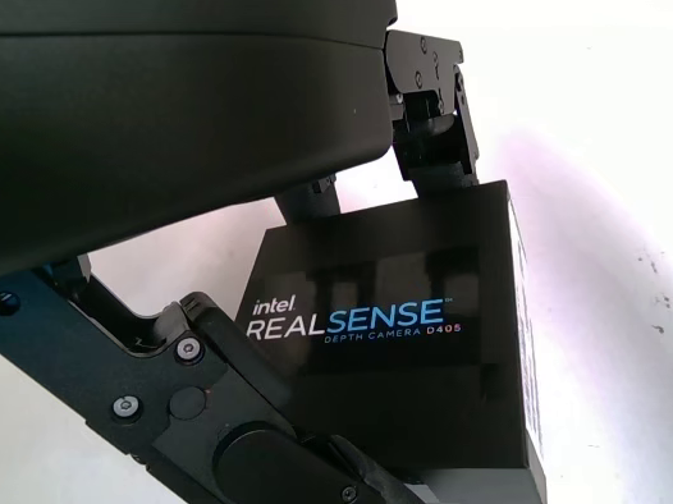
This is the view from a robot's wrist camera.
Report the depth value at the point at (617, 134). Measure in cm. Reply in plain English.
30.6 cm or so.

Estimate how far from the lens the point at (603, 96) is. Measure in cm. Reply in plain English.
That's 32.6 cm.

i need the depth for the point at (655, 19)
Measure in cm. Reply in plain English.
Close to 37.1 cm.

